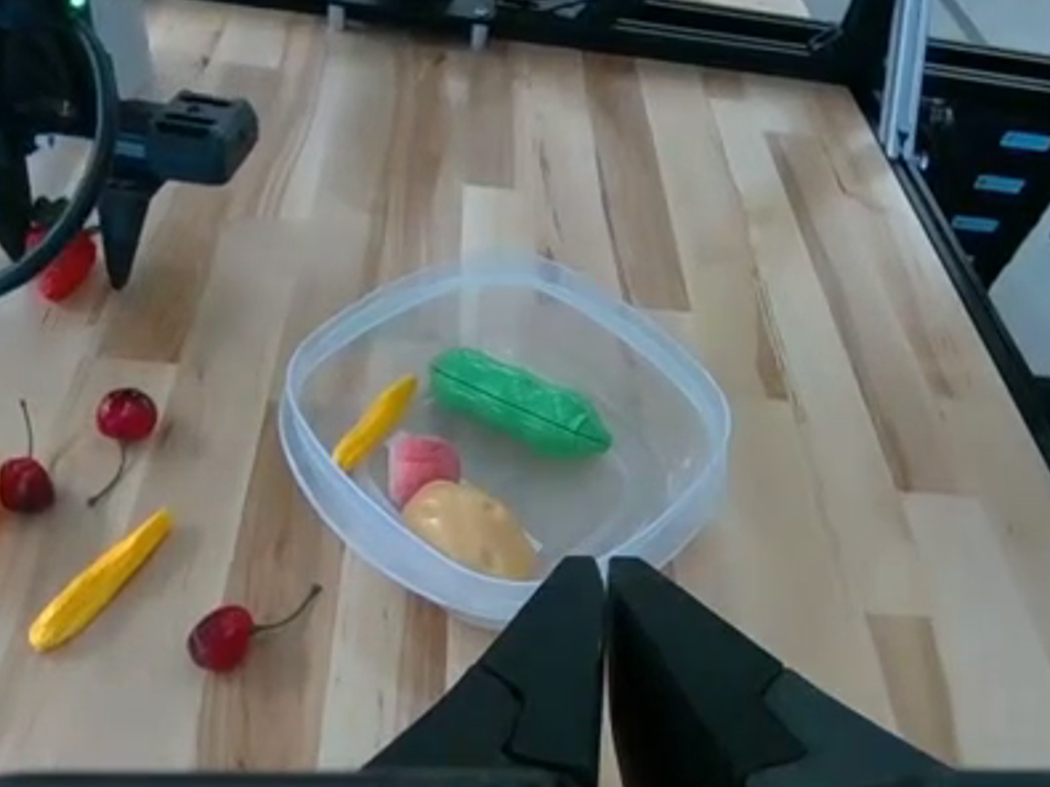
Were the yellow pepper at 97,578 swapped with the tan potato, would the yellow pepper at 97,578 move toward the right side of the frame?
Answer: yes
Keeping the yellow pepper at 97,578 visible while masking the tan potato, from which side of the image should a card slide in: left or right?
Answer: right
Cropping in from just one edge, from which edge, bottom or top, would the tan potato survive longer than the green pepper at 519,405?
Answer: top
